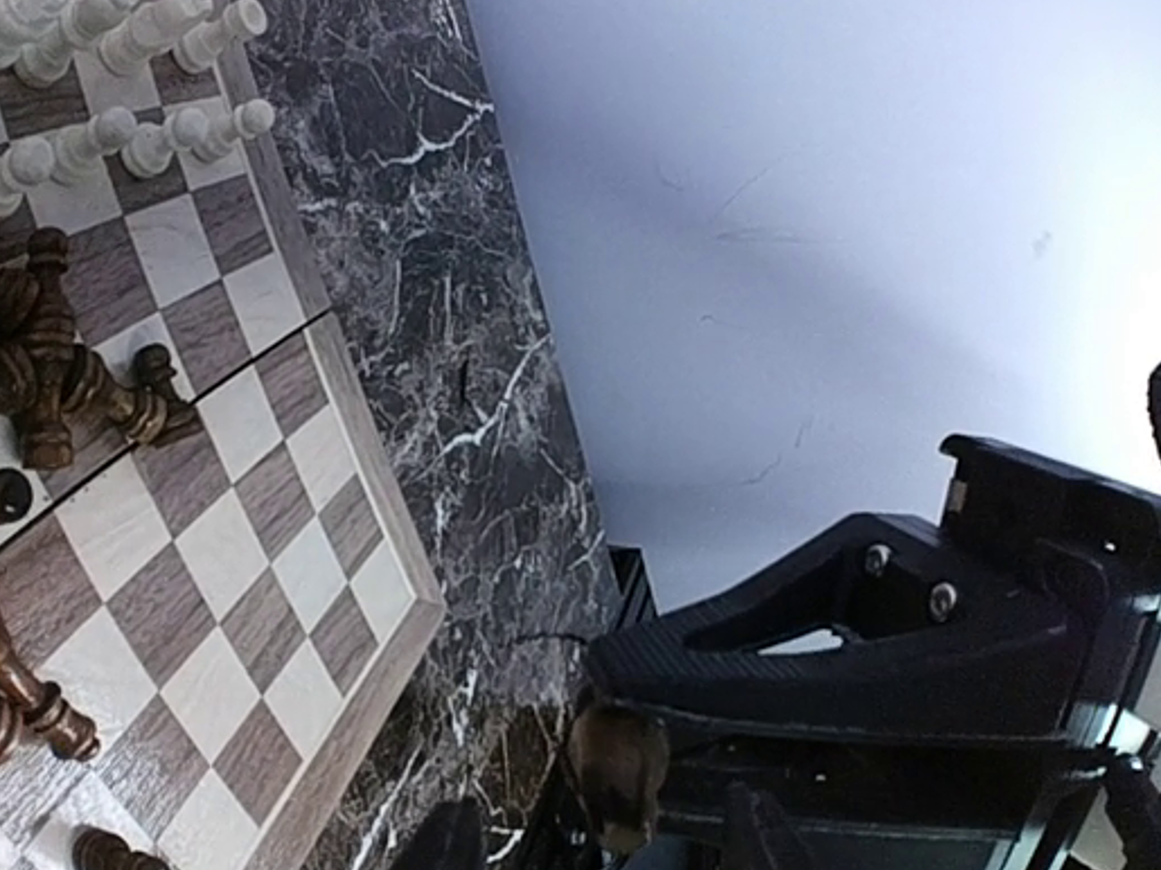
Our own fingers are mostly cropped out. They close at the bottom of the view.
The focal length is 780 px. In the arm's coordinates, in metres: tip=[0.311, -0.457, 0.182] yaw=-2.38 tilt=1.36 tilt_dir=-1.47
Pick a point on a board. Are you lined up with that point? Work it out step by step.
Board: at (224, 591)
Where the gripper would land if lowered vertically: (48, 759)
Gap right in the picture ≈ 0.060 m
Gap up in the picture ≈ 0.057 m
Picture right, in the arm's axes = (cos(yaw), sin(yaw)) = (cos(-2.38), sin(-2.38)) = (-0.724, -0.690)
Picture up, in the arm's axes = (-sin(yaw), cos(yaw)) = (0.690, -0.724)
Move = gap right × picture right + gap up × picture up = 0.060 × (-0.724, -0.690) + 0.057 × (0.690, -0.724) = (-0.004, -0.083) m
Target = tip + move = (0.311, -0.457) + (-0.004, -0.083) = (0.307, -0.540) m
Distance to move = √((-0.004)² + (-0.083)²) = 0.083 m
Lined up (within 0.02 m)? 0.083 ≥ 0.02, so no
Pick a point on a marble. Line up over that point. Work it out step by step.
Marble: at (368, 66)
Where the gripper would land if lowered vertically: (48, 759)
Gap right in the picture ≈ 0.091 m
Gap up in the picture ≈ 0.342 m
Picture right, in the arm's axes = (cos(yaw), sin(yaw)) = (cos(-2.38), sin(-2.38)) = (-0.724, -0.690)
Picture up, in the arm's axes = (-sin(yaw), cos(yaw)) = (0.690, -0.724)
Move = gap right × picture right + gap up × picture up = 0.091 × (-0.724, -0.690) + 0.342 × (0.690, -0.724) = (0.170, -0.310) m
Target = tip + move = (0.311, -0.457) + (0.170, -0.310) = (0.481, -0.767) m
Distance to move = √(0.170² + (-0.310)²) = 0.354 m
Lined up before moving (within 0.02 m)? 0.354 ≥ 0.02, so no
